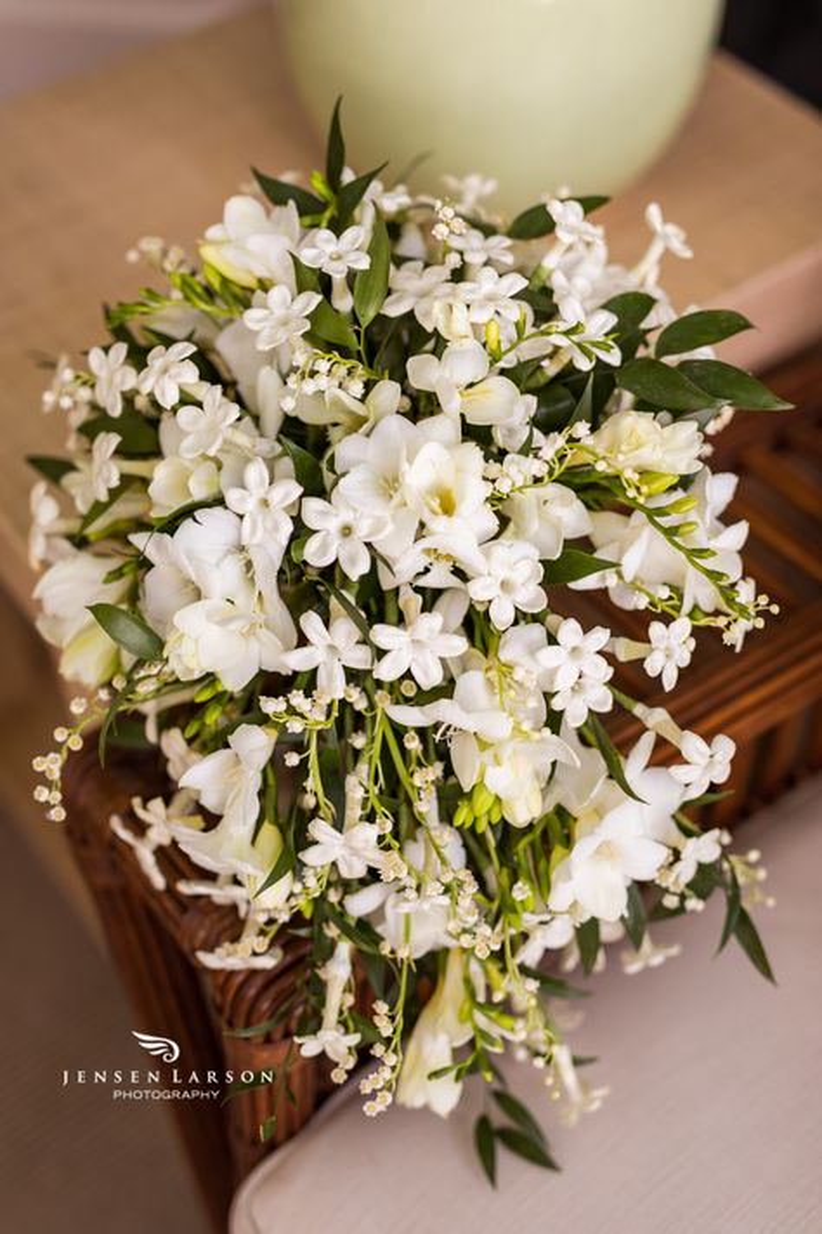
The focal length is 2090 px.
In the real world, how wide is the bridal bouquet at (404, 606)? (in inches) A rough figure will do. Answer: 9
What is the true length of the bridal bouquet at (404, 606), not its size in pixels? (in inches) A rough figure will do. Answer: 15
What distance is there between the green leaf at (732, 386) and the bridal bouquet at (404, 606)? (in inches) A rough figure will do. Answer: 6
